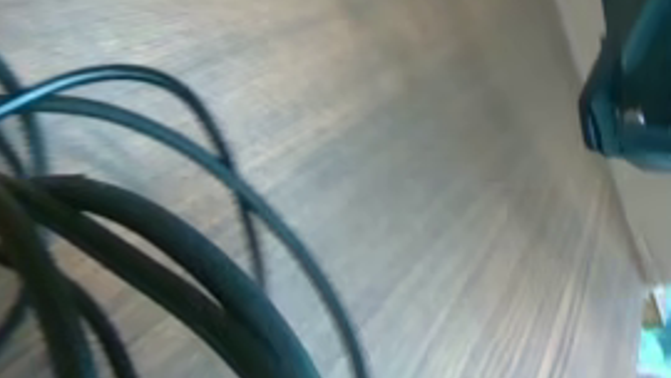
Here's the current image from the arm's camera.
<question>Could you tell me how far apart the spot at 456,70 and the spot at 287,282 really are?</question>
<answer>Looks like 28.1 cm.</answer>
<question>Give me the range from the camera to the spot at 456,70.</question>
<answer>It's about 55.2 cm away.</answer>
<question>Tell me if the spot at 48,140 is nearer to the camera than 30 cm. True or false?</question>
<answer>True</answer>
